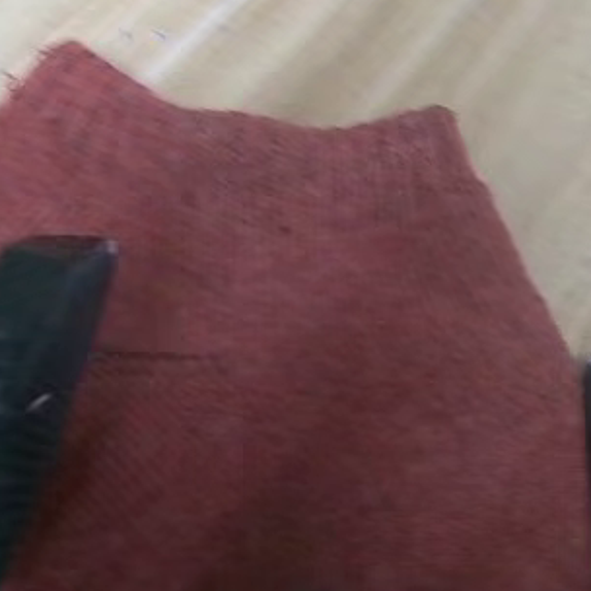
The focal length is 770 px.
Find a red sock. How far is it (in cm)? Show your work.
Pixel: (329, 407)
Edge pixels: (57, 473), (512, 249)
Size in the image = sqrt((512 - 57)^2 + (473 - 249)^2) = 507 px
True size: about 6.5 cm
Depth = focal length * true size / size in the image = 770 * 6.5 / 507 = 9.9 cm
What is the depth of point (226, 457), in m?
0.091
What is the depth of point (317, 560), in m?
0.086
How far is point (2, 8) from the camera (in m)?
0.146
